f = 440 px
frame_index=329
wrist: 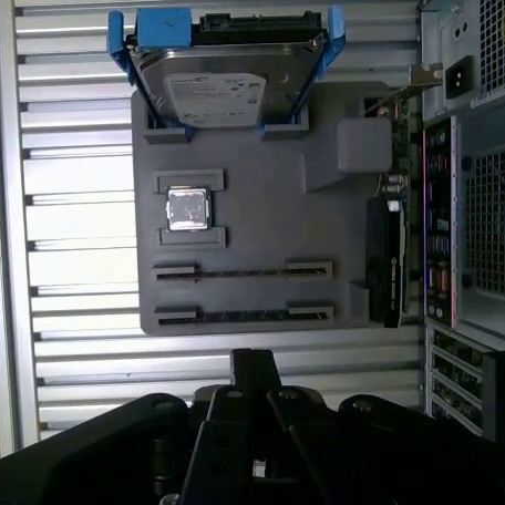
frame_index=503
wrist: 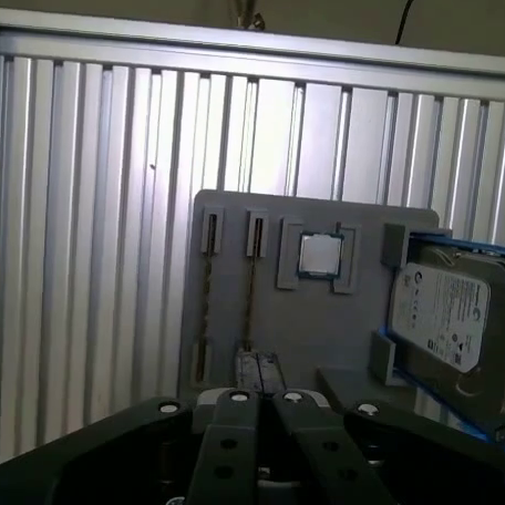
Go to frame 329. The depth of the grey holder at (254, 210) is 14.4 inches.
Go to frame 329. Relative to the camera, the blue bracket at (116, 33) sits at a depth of 8.2 inches.
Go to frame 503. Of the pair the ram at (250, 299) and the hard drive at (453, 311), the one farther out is the ram.
